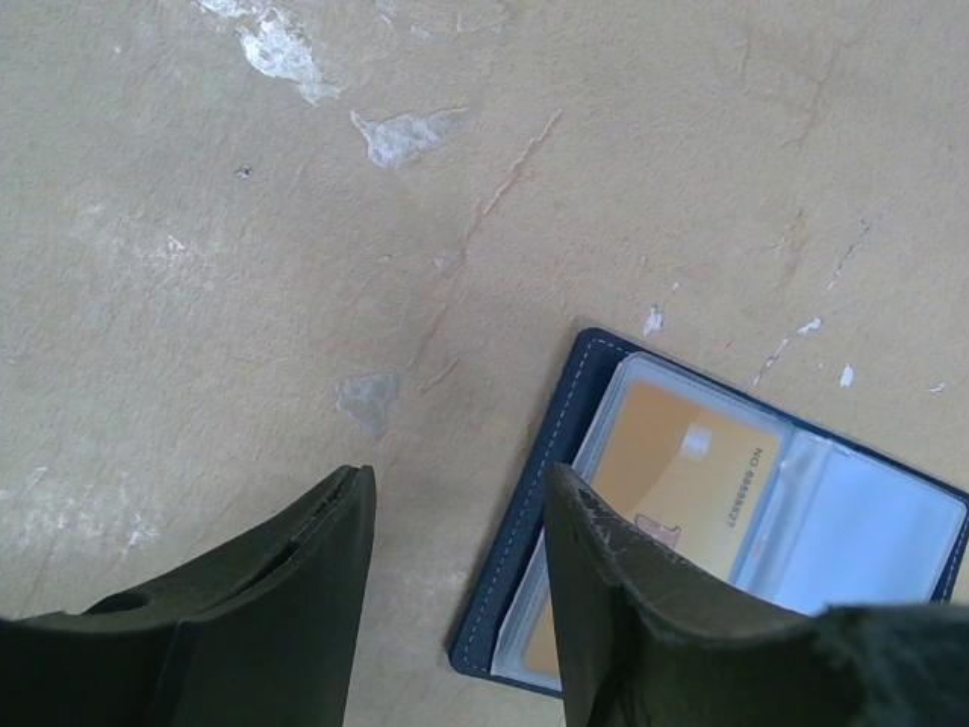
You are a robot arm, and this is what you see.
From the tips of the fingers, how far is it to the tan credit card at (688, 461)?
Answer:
7 cm.
